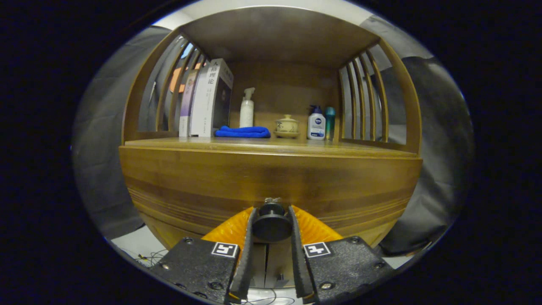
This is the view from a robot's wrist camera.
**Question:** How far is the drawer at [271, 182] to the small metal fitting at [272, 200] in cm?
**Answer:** 2.3 centimeters

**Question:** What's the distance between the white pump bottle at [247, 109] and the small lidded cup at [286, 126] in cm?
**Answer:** 14.7 centimeters

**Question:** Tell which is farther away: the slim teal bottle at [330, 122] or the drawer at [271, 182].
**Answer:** The slim teal bottle

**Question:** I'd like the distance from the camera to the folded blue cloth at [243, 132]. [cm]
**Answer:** 34.7 centimeters

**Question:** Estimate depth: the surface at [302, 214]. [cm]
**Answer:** 12.1 centimeters

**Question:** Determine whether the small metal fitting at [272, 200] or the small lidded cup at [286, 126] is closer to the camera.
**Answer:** The small metal fitting

